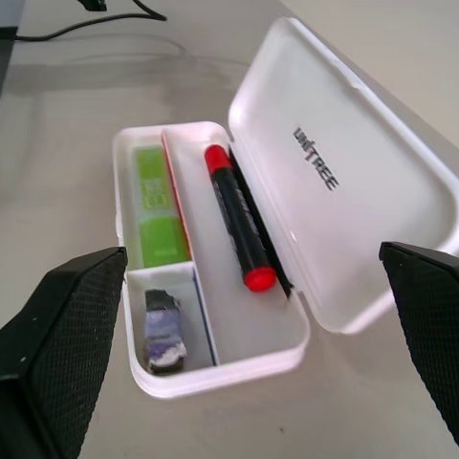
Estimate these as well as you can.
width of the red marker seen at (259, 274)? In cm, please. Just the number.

1.7

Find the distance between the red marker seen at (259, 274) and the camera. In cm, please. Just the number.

20.2

